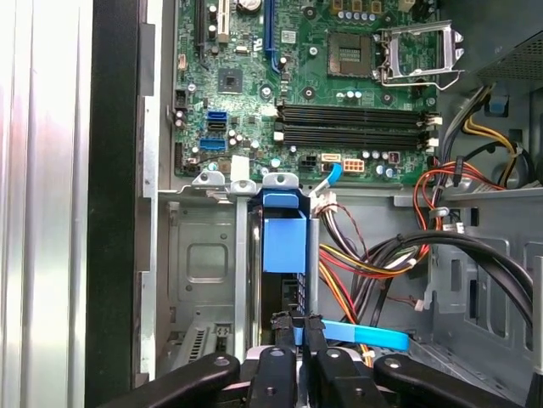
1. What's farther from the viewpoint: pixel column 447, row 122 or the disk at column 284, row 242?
pixel column 447, row 122
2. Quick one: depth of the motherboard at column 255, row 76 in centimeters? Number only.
30.5
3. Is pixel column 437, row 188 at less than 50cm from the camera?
yep
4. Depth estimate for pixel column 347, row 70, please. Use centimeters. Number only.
31.1
